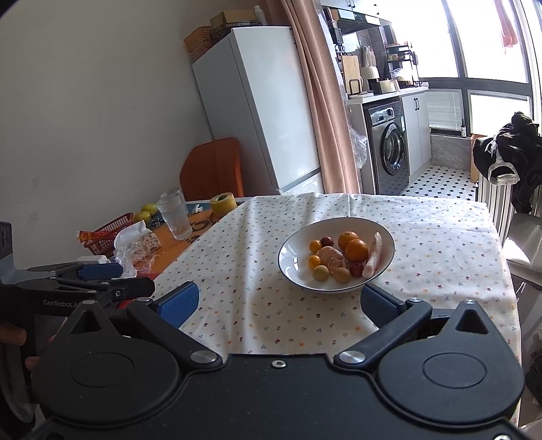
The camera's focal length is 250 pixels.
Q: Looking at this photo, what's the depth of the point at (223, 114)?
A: I'd say 132.4 cm.
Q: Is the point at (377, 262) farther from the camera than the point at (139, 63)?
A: No.
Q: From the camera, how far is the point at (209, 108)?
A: Estimated at 140.8 cm.
